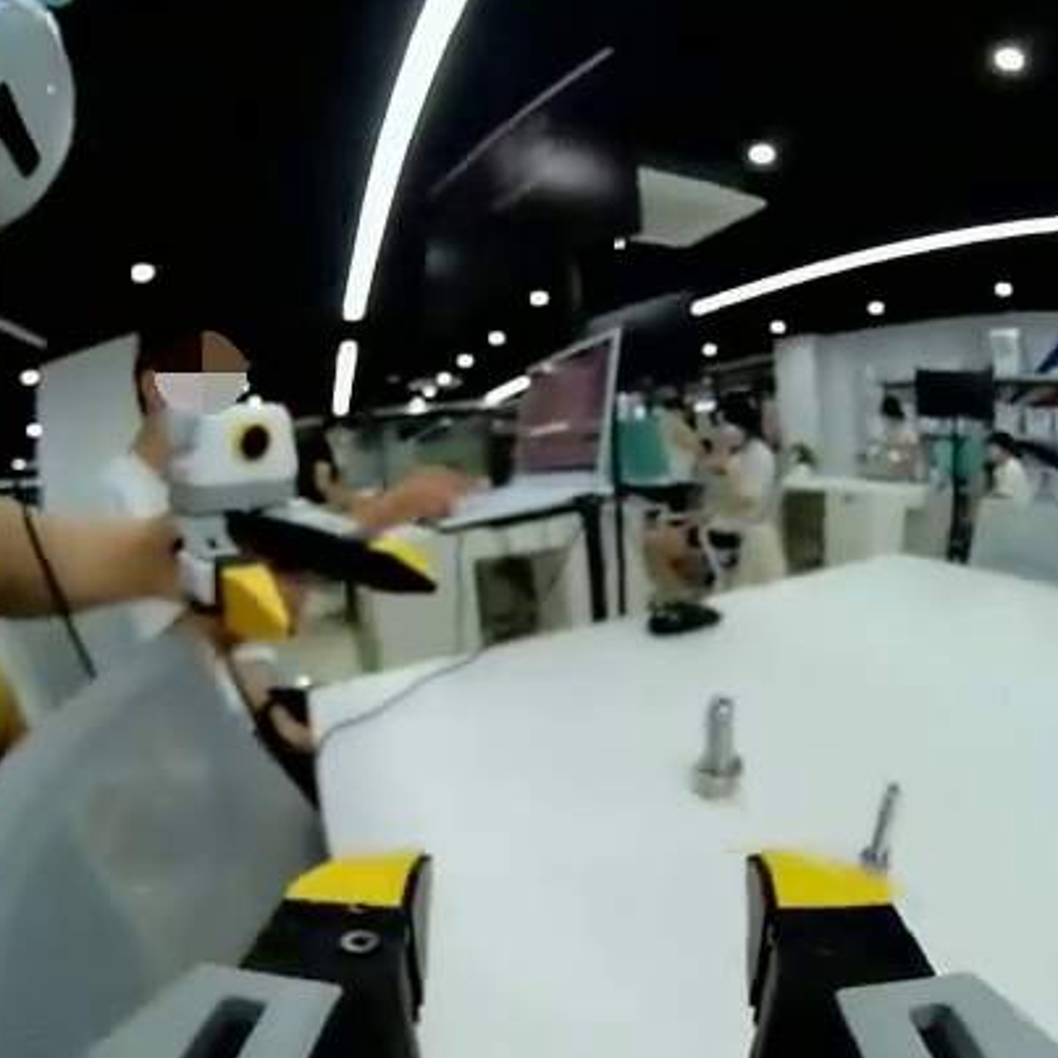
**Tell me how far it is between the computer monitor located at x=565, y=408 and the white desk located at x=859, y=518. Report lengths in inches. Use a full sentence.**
As the crow flies, the computer monitor located at x=565, y=408 to the white desk located at x=859, y=518 is 97.3 inches.

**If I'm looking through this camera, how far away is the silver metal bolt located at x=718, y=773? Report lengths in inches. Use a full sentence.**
The distance from the camera to the silver metal bolt located at x=718, y=773 is 14.1 inches.

